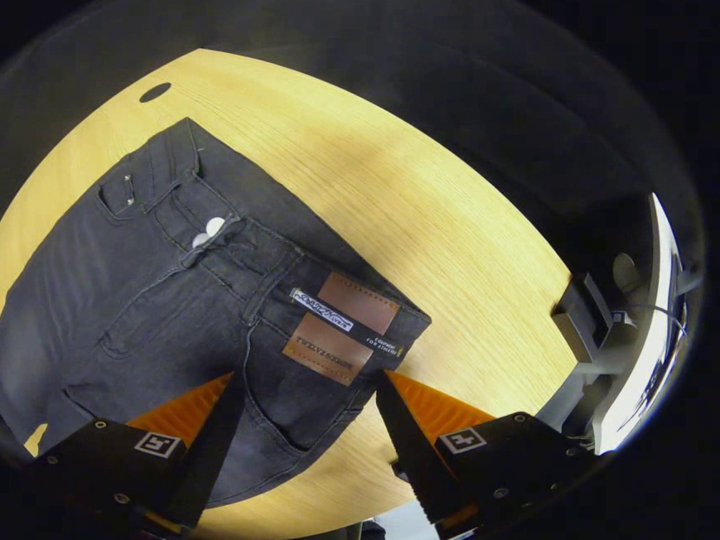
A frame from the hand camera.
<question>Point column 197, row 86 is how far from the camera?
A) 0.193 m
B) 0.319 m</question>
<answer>A</answer>
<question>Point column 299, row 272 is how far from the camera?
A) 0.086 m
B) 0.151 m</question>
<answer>B</answer>
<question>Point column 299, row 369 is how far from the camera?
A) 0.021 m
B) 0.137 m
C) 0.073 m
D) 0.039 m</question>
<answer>B</answer>
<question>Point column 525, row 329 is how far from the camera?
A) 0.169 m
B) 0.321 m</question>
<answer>A</answer>
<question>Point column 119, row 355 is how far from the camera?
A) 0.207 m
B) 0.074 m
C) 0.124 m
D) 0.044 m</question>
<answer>C</answer>
